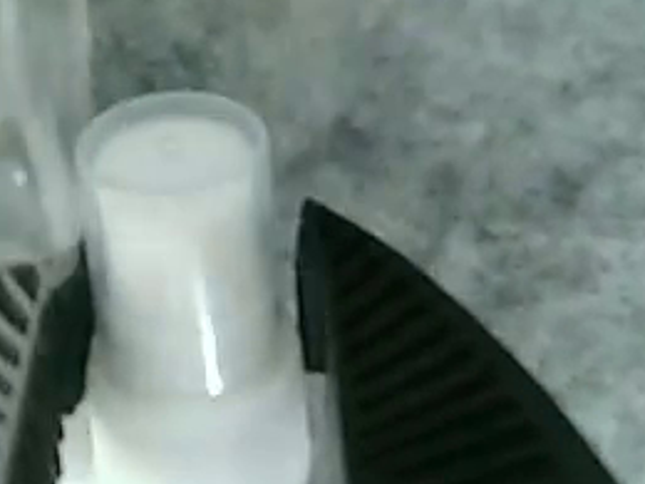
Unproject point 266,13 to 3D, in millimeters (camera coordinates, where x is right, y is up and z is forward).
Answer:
(-6, 25, 120)

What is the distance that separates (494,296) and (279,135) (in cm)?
3.6

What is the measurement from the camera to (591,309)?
0.14 metres

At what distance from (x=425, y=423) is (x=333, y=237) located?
0.03m

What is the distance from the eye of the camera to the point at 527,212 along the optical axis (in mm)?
136

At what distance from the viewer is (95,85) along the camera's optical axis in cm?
12.6

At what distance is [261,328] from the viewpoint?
0.13 m

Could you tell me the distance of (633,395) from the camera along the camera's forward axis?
153 millimetres

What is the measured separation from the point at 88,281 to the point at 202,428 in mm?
21

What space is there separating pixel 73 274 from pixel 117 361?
0.01m

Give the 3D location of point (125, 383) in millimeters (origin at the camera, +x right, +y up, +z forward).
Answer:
(-22, -16, 126)

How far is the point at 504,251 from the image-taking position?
0.455 feet

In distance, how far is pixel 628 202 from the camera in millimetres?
136

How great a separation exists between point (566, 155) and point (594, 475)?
4.8cm

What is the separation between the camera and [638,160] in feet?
0.44

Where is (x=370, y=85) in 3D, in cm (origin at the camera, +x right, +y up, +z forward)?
(0.5, 1.7, 12.5)

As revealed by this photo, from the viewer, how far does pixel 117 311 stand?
123mm

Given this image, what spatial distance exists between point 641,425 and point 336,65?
68 mm
